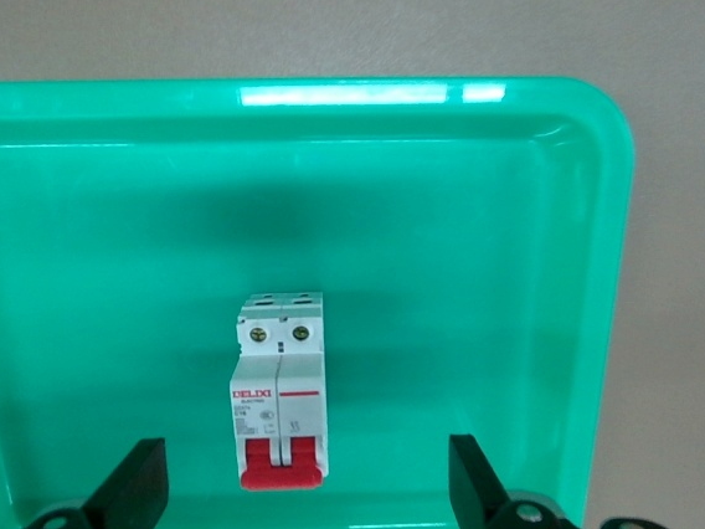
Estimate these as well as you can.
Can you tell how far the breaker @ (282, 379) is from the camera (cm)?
18.4 cm, roughly.
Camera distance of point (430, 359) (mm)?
Looks like 250 mm.
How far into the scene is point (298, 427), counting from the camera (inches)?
Close to 7.3 in.
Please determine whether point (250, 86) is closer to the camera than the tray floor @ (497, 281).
yes
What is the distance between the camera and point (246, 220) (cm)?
Depth: 22.7 cm.
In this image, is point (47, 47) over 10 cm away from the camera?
yes
